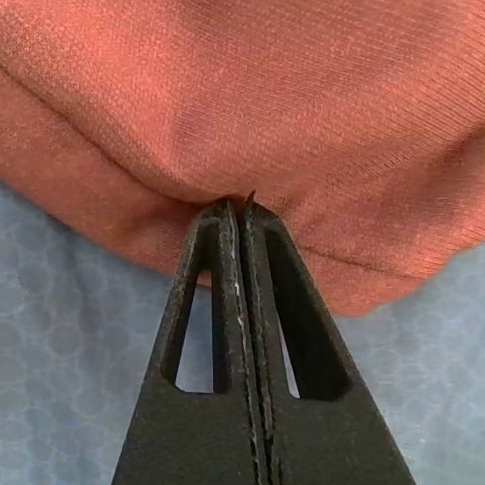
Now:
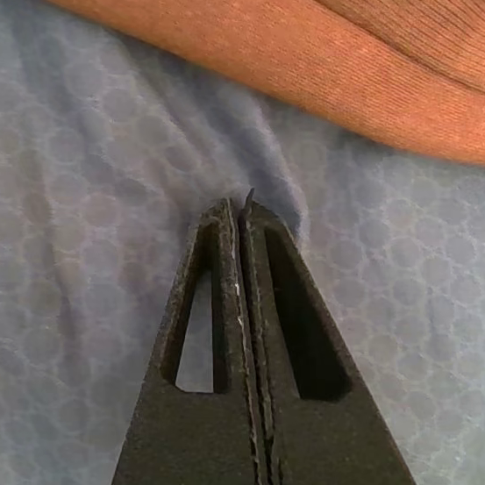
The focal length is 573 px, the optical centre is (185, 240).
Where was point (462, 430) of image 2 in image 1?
[426, 415]
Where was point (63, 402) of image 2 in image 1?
[79, 393]
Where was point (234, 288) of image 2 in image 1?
on the gripper
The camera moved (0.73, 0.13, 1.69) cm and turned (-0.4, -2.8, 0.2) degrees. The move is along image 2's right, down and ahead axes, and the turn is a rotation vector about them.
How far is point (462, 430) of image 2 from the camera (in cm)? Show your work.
Match in image 1: (426, 415)
Lens distortion: small
Corrected for the turn = (426, 415) rotated by (0.4, 2.8, -0.2) degrees = (460, 414)
Parallax in y = 414 - 430 = -16 px
Pixels from centre = 414 - 240 = 174 px
Depth = (focal length · move down - pixels from centre · move ahead) / parallax = (573 · 0.13 - 174 · 1.69) / (-16) = (74.49 - 294.06) / (-16) = -219.57 / (-16) = 13.7 cm
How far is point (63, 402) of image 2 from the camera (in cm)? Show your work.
Match in image 1: (79, 393)
Lens distortion: small
Corrected for the turn = (79, 393) rotated by (0.4, 2.8, -0.2) degrees = (108, 388)
Parallax in x = 108 - 63 = 45 px
Pixels from centre = 108 - 185 = -77 px
Depth = (focal length · move right - pixels from centre · move ahead) / parallax = (573 · 0.73 - (-77) · 1.69) / 45 = (418.29 - (-130.13)) / 45 = 548.42 / 45 = 12.2 cm
